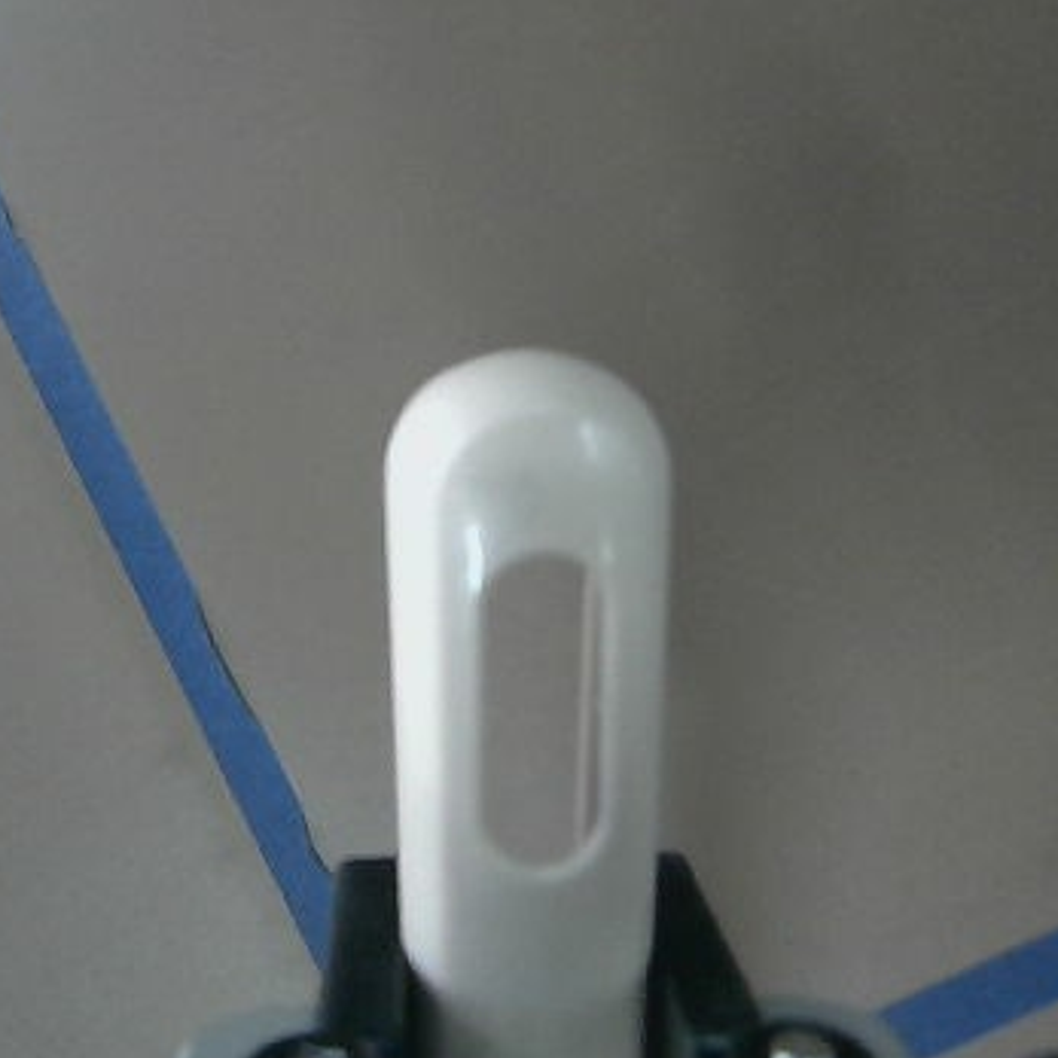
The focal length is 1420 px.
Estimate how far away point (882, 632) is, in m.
0.225
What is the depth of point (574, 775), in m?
0.228
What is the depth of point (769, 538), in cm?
22.9
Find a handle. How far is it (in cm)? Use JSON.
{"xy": [529, 455], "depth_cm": 13.2}
